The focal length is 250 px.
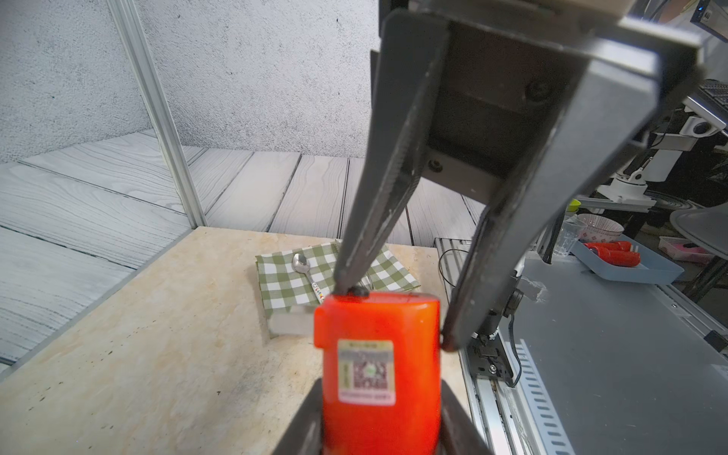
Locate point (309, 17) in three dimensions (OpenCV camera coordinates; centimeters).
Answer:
(-13.0, -43.2, 52.4)

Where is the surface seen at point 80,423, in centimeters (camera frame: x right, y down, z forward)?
(-38.3, 22.2, 33.1)

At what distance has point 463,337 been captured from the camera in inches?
2.98

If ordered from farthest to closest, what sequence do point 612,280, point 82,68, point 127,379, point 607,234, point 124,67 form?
point 607,234 → point 612,280 → point 124,67 → point 82,68 → point 127,379

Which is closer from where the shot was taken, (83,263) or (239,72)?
(83,263)

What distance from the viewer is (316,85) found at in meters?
0.59

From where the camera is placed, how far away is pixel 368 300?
7.0 cm

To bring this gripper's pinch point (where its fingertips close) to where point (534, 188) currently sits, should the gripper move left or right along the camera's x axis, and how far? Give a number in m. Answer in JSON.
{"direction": "right", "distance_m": 0.042}

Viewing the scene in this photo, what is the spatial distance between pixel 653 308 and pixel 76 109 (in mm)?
1255

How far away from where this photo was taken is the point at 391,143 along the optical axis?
0.236 feet

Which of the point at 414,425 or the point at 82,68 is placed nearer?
the point at 414,425

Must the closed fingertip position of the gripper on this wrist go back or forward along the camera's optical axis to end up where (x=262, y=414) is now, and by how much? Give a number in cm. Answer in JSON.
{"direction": "forward", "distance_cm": 25.7}

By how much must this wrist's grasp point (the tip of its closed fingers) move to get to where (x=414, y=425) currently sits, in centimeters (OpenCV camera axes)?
(1.1, -0.6, -2.9)

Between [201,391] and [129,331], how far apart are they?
0.19 meters

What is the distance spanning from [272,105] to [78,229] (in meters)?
0.45

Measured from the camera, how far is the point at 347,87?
582mm

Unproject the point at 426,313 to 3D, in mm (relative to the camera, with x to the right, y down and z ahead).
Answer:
(14, 18, 68)

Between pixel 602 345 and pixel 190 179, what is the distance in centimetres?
101.4

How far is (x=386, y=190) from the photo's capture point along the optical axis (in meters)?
0.07

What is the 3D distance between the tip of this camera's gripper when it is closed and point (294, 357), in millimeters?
374

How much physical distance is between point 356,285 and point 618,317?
711 mm

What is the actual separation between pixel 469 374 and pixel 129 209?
766 millimetres

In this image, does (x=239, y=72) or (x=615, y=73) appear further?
(x=239, y=72)

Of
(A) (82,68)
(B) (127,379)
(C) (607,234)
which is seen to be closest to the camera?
(B) (127,379)

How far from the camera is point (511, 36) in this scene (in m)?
0.07

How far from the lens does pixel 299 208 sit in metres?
0.74

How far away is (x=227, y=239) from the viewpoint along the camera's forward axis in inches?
26.43
